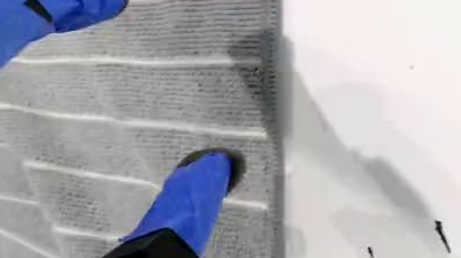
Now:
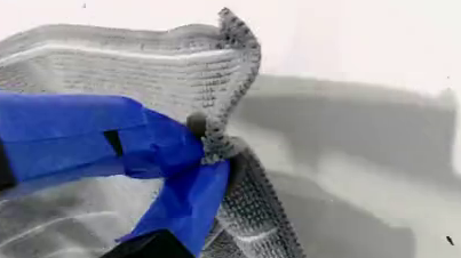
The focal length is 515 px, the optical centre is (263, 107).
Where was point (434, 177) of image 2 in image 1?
[369, 178]
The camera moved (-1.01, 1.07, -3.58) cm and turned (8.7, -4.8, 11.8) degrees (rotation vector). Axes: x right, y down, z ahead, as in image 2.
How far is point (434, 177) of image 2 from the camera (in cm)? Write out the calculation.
Match in image 1: (369, 178)
Lens distortion: small
With the camera's turn undone = (369, 178) rotated by (-8.7, 4.8, -11.8) degrees = (440, 233)
Parallax in y = 233 - 177 = 56 px
Pixels from centre = 233 - 107 = 126 px
Depth = (focal length × move down - pixels from centre × move ahead) / parallax = (515 × 1.07 - 126 × (-3.58)) / 56 = (551.05 - (-451.08)) / 56 = 1002.13 / 56 = 17.9 cm
